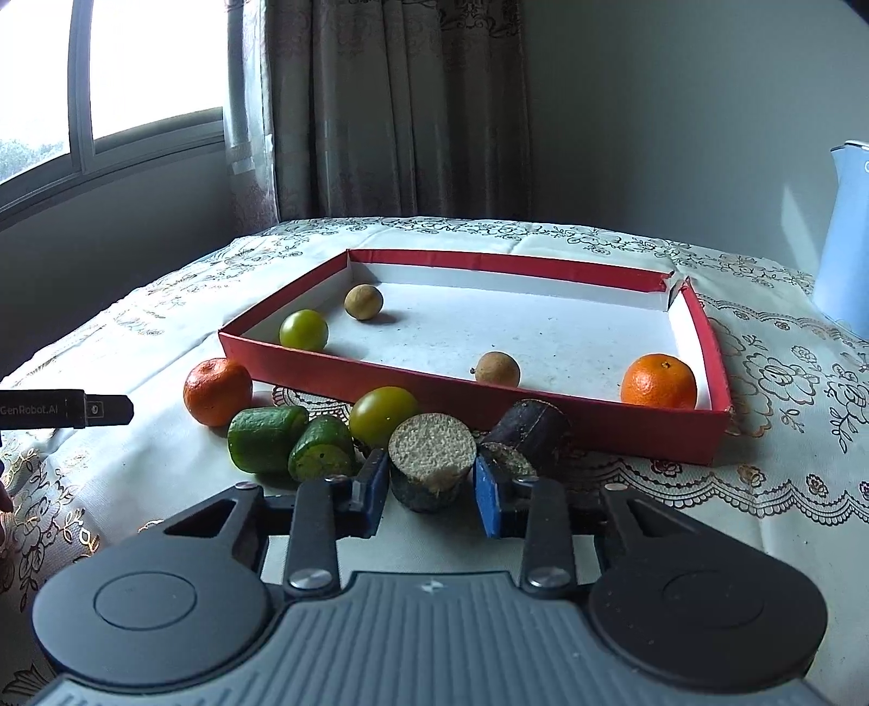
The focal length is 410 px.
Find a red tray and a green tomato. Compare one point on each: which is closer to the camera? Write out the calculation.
Red tray: pixel (597, 423), depth ≈ 17.8 cm
Green tomato: pixel (303, 329), depth ≈ 26.4 cm
Comparison: 17.8 < 26.4
Closer to the camera: red tray
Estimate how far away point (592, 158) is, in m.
1.04
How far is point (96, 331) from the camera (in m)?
0.37
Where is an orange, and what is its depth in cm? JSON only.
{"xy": [659, 382], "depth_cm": 18.1}
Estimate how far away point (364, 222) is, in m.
0.66
